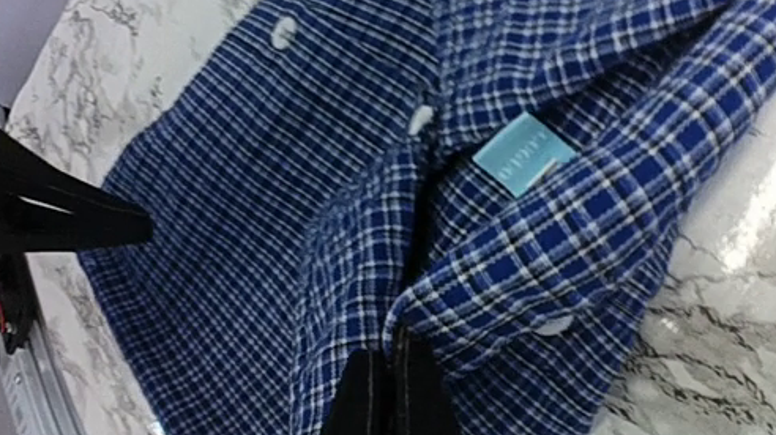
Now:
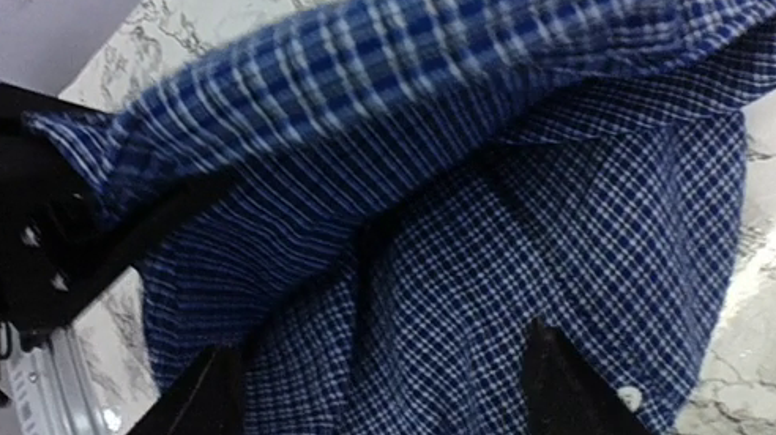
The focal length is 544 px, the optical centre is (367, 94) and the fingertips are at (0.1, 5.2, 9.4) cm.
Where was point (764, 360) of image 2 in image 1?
[759, 244]
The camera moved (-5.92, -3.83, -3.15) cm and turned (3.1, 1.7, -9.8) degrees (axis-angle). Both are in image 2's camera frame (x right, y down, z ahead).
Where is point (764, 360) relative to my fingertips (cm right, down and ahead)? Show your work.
Match in image 1: (759, 244)
Lens distortion: too large to triangulate
Depth ≈ 16.9 cm
Right of the camera ≈ 16.9 cm
Down from the camera ≈ 11.3 cm
Offset = (right, down, depth) − fingertips = (16.9, 11.3, 16.9) − (0.1, 5.2, 9.4) = (16.8, 6.1, 7.5) cm
Between the fingers? no
